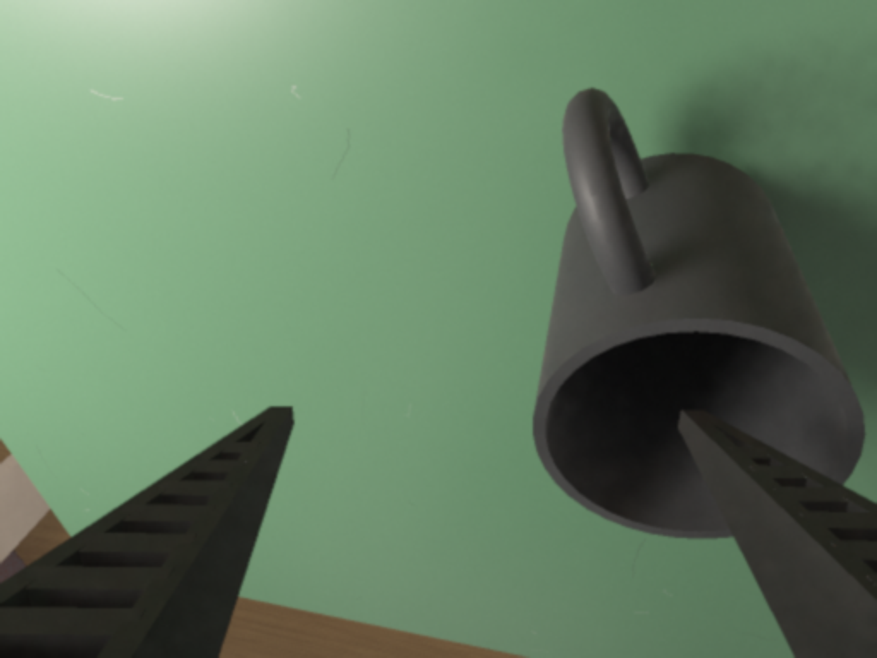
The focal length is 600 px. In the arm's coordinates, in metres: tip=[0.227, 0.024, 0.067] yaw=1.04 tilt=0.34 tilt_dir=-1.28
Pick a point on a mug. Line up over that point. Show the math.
Mug: pixel (687, 287)
Going straight down, the gripper lands at: (540, 206)
Offset right in the picture ≈ 0.037 m
Offset up in the picture ≈ 0.023 m, after correcting for the viewing angle (in raw pixels, the point is below the landing spot)
Picture right, in the arm's axes = (cos(yaw), sin(yaw)) = (cos(1.04), sin(1.04)) = (0.506, 0.862)
Picture up, in the arm's axes = (-sin(yaw), cos(yaw)) = (-0.862, 0.506)
Move = offset right × picture right + offset up × picture up = 0.037 × (0.506, 0.862) + 0.023 × (-0.862, 0.506) = (-0.001, 0.044) m
Goal = tip + move = (0.227, 0.024) + (-0.001, 0.044) = (0.226, 0.068) m
Distance to move = √((-0.001)² + 0.044²) = 0.044 m
Lined up already (within 0.02 m)? 0.044 ≥ 0.02, so no
